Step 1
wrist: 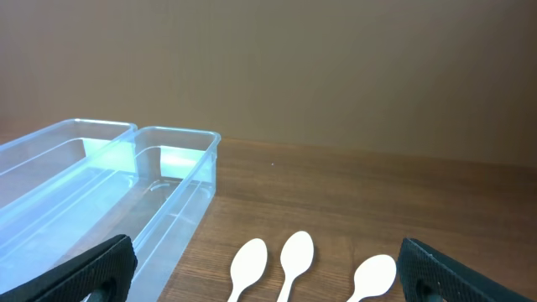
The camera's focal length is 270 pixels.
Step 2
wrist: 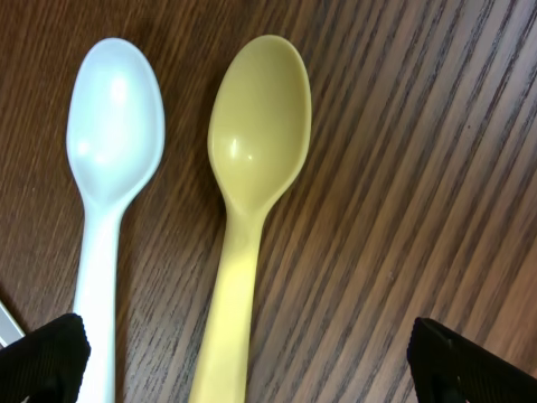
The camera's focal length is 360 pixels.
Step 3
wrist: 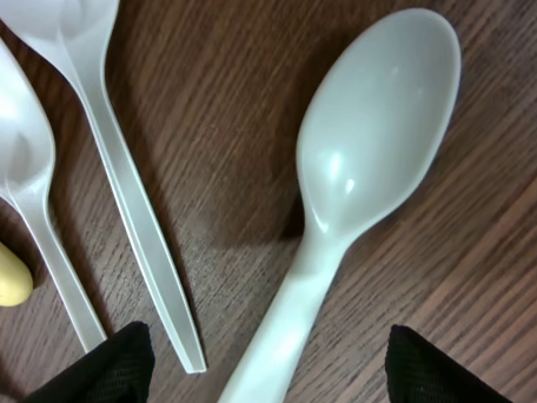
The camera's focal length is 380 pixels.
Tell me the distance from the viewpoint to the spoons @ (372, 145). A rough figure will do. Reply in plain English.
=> Relative to the camera, the spoons @ (372, 145) sit at a depth of 92 mm.
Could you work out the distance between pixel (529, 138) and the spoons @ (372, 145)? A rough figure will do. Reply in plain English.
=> Measured in 3D, the distance from pixel (529, 138) to the spoons @ (372, 145) is 41 mm.
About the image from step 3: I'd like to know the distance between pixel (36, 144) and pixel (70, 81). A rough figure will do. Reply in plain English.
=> From pixel (36, 144) to pixel (70, 81) it is 22 mm.
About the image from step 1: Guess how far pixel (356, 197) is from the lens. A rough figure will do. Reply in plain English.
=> The photo places pixel (356, 197) at a depth of 456 mm.
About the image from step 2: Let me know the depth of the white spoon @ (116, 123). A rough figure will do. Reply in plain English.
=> The white spoon @ (116, 123) is at a depth of 116 mm.
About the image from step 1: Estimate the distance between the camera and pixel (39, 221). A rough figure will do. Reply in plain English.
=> Looking through the camera, pixel (39, 221) is about 281 mm away.
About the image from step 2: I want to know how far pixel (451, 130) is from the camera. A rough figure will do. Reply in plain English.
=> Looking through the camera, pixel (451, 130) is about 127 mm away.
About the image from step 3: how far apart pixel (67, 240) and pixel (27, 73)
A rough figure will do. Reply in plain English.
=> Taking depth into account, pixel (67, 240) and pixel (27, 73) are 52 mm apart.
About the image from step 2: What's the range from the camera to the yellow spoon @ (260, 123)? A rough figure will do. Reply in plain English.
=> Along the camera's viewing axis, the yellow spoon @ (260, 123) is 118 mm out.
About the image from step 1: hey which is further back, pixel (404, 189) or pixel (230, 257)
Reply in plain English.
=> Of pixel (404, 189) and pixel (230, 257), the more remote from the camera is pixel (404, 189).
